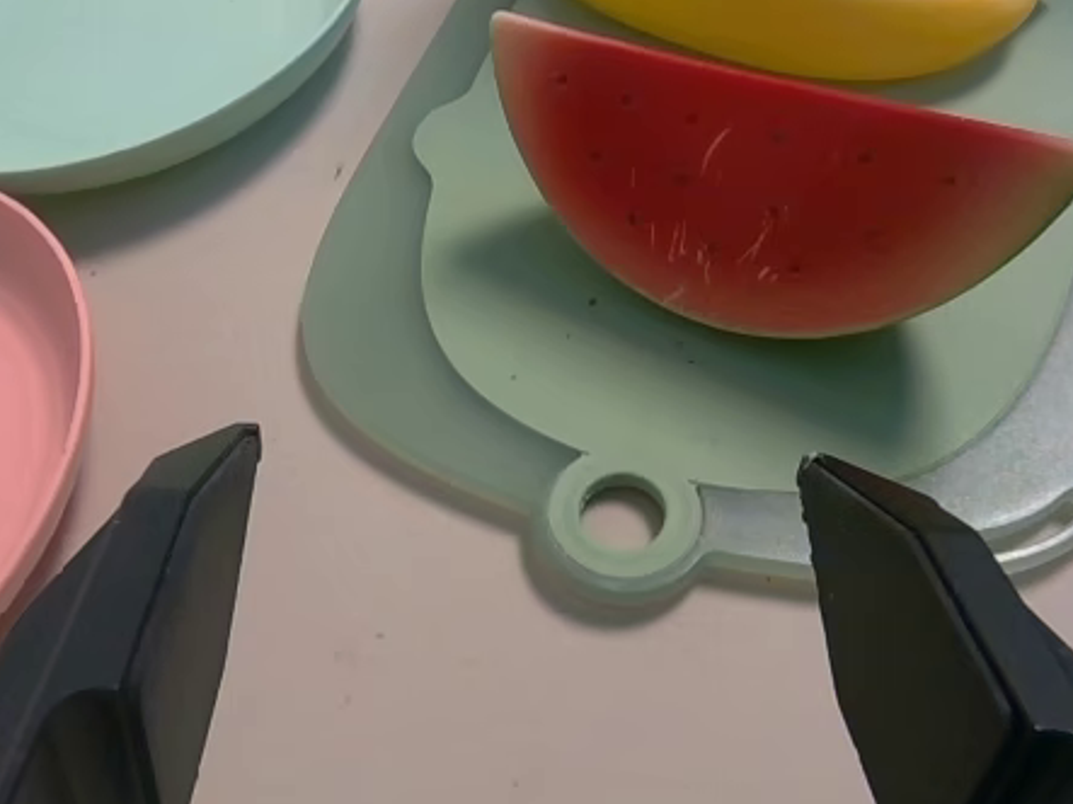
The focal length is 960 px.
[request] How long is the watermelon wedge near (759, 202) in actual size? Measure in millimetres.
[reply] I make the watermelon wedge near (759, 202) about 102 millimetres.
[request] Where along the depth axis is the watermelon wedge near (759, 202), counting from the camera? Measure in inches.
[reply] Close to 7.5 inches.
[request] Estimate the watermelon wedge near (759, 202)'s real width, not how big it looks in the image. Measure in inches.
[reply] 2.0 inches wide.
